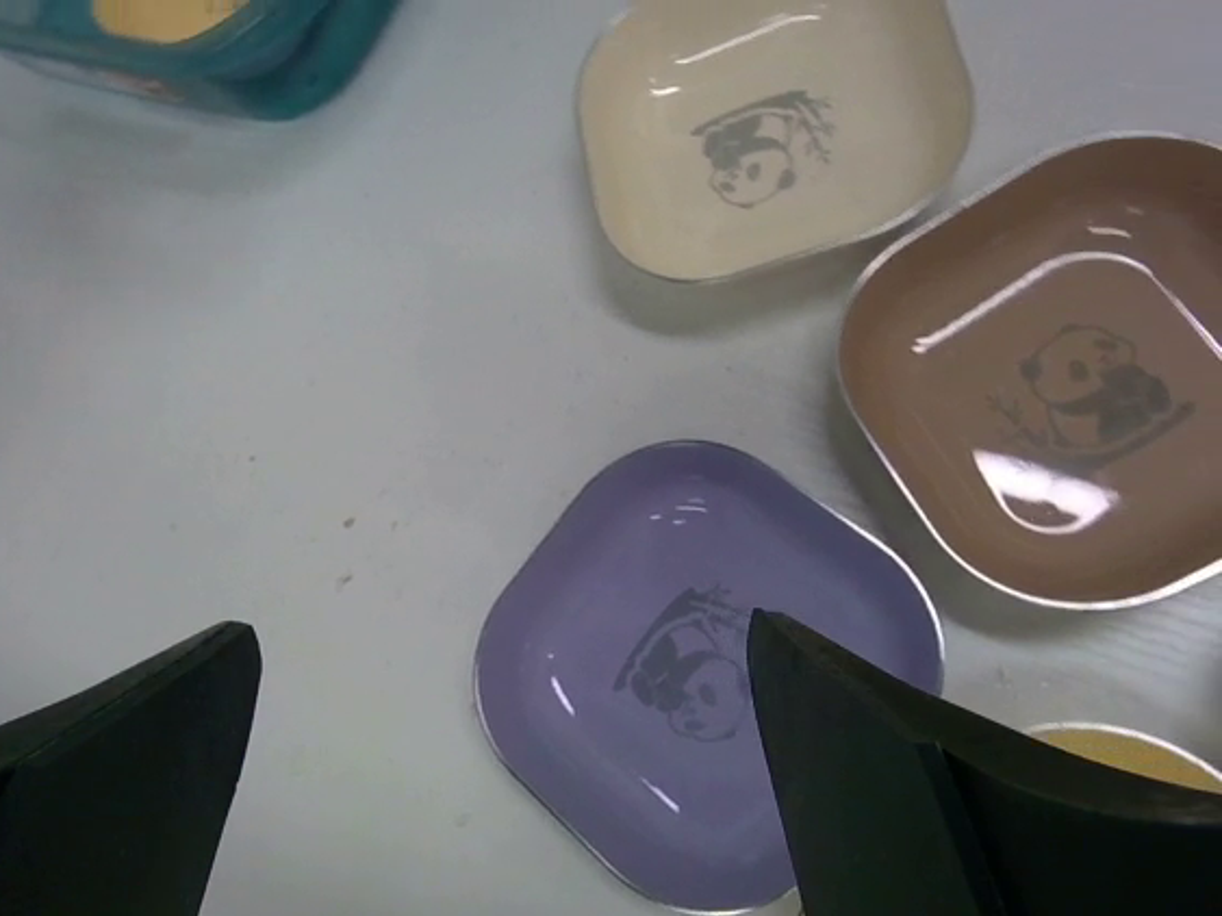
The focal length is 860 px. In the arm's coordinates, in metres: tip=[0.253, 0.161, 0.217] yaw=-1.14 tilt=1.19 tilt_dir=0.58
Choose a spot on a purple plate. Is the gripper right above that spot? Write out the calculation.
Purple plate: pixel (702, 663)
Where the gripper would land: (704, 713)
Gap right in the picture ≈ 0.001 m
Gap up in the picture ≈ 0.018 m
Picture right, in the arm's axes = (cos(yaw), sin(yaw)) = (cos(-1.14), sin(-1.14)) = (0.418, -0.909)
Picture up, in the arm's axes = (-sin(yaw), cos(yaw)) = (0.909, 0.418)
Move = gap right × picture right + gap up × picture up = 0.001 × (0.418, -0.909) + 0.018 × (0.909, 0.418) = (0.017, 0.007) m
Goal = tip + move = (0.253, 0.161) + (0.017, 0.007) = (0.270, 0.168) m
Distance to move = √(0.017² + 0.007²) = 0.018 m
Lined up (within 0.02 m)? 0.018 < 0.02, so yes
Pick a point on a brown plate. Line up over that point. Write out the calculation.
Brown plate: pixel (1049, 370)
Where the gripper would land: (704, 713)
Gap right in the picture ≈ 0.132 m
Gap up in the picture ≈ 0.113 m
Picture right, in the arm's axes = (cos(yaw), sin(yaw)) = (cos(-1.14), sin(-1.14)) = (0.418, -0.909)
Picture up, in the arm's axes = (-sin(yaw), cos(yaw)) = (0.909, 0.418)
Move = gap right × picture right + gap up × picture up = 0.132 × (0.418, -0.909) + 0.113 × (0.909, 0.418) = (0.158, -0.073) m
Goal = tip + move = (0.253, 0.161) + (0.158, -0.073) = (0.411, 0.088) m
Distance to move = √(0.158² + (-0.073)²) = 0.174 m
Lined up before moving (within 0.02 m)? 0.174 ≥ 0.02, so no
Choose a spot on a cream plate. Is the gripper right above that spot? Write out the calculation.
Cream plate: pixel (778, 131)
Where the gripper would land: (704, 713)
Gap right in the picture ≈ 0.050 m
Gap up in the picture ≈ 0.240 m
Picture right, in the arm's axes = (cos(yaw), sin(yaw)) = (cos(-1.14), sin(-1.14)) = (0.418, -0.909)
Picture up, in the arm's axes = (-sin(yaw), cos(yaw)) = (0.909, 0.418)
Move = gap right × picture right + gap up × picture up = 0.050 × (0.418, -0.909) + 0.240 × (0.909, 0.418) = (0.239, 0.055) m
Goal = tip + move = (0.253, 0.161) + (0.239, 0.055) = (0.492, 0.216) m
Distance to move = √(0.239² + 0.055²) = 0.245 m
Lined up (within 0.02 m)? 0.245 ≥ 0.02, so no
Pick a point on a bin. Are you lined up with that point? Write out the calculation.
Bin: pixel (268, 57)
Where the gripper would land: (704, 713)
Gap right in the picture ≈ -0.177 m
Gap up in the picture ≈ 0.314 m
Picture right, in the arm's axes = (cos(yaw), sin(yaw)) = (cos(-1.14), sin(-1.14)) = (0.418, -0.909)
Picture up, in the arm's axes = (-sin(yaw), cos(yaw)) = (0.909, 0.418)
Move = gap right × picture right + gap up × picture up = -0.177 × (0.418, -0.909) + 0.314 × (0.909, 0.418) = (0.211, 0.292) m
Goal = tip + move = (0.253, 0.161) + (0.211, 0.292) = (0.464, 0.453) m
Distance to move = √(0.211² + 0.292²) = 0.360 m
Lined up (within 0.02 m)? 0.360 ≥ 0.02, so no
